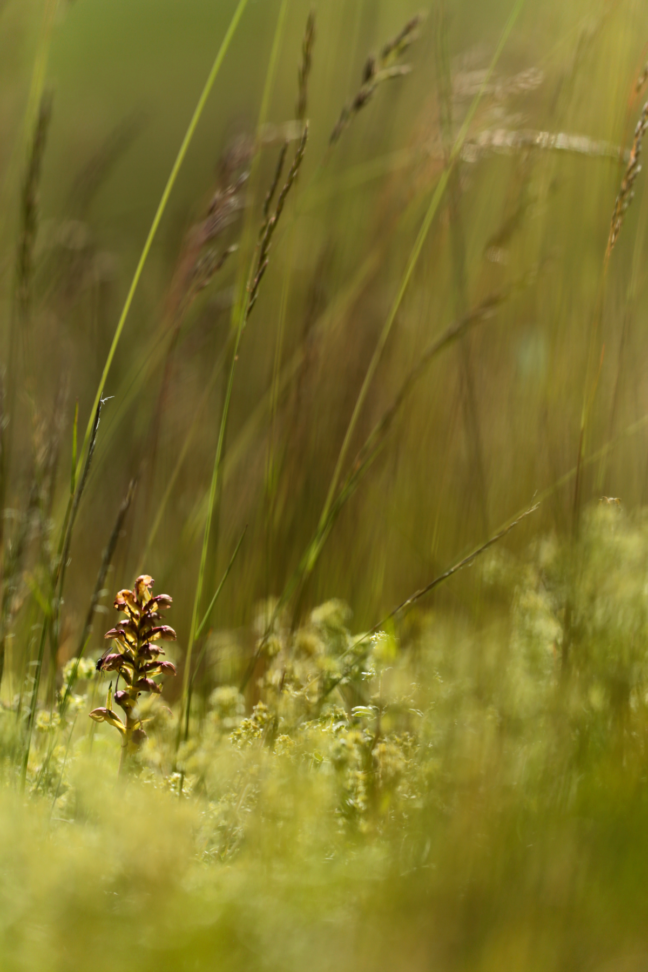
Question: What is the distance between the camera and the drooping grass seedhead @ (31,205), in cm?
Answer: 60.0 cm

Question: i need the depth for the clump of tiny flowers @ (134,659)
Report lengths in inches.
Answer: 18.3 in

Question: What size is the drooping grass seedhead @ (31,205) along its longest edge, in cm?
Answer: 14.2 cm

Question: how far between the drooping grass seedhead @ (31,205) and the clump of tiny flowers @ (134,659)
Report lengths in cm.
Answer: 30.8 cm

